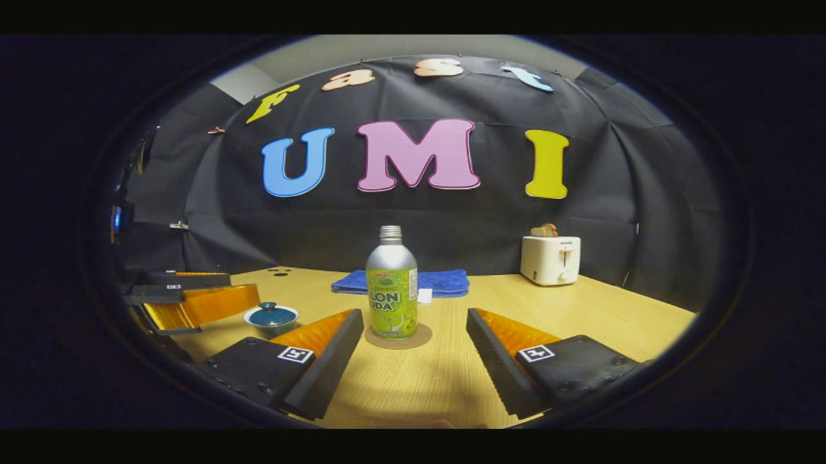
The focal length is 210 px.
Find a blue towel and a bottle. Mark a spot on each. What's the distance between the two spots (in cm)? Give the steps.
Blue towel: at (448, 282), depth ≈ 47.4 cm
Bottle: at (391, 261), depth ≈ 23.2 cm
Difference across the image ≈ 14.1 cm
Depth difference = 47.4 − 23.2 = 24.2 cm
Straight-line distance = √(difference across the image² + depth difference²) = √(14.1² + 24.2²) = 28.0 cm
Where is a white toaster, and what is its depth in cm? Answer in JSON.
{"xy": [549, 252], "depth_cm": 41.6}
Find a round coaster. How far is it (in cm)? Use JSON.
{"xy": [420, 339], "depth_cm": 25.7}
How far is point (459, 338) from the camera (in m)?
0.25
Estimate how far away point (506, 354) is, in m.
0.08
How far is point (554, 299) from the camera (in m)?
0.34
